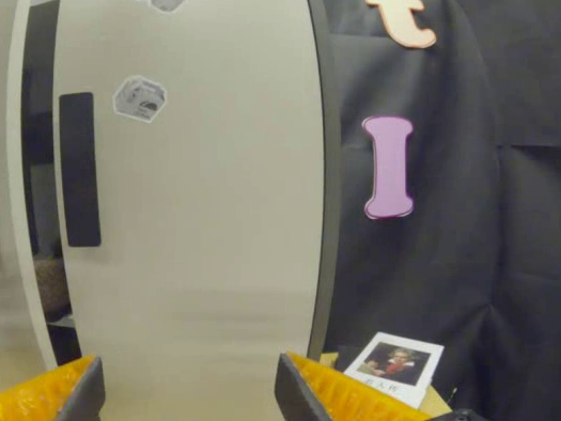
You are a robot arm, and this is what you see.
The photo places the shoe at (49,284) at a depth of 27 centimeters.
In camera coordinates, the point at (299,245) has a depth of 29 centimeters.
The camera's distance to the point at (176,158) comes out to 27 centimeters.
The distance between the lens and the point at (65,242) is 25 centimeters.
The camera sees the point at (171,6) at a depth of 24 centimeters.
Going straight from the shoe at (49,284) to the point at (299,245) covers 24 centimeters.
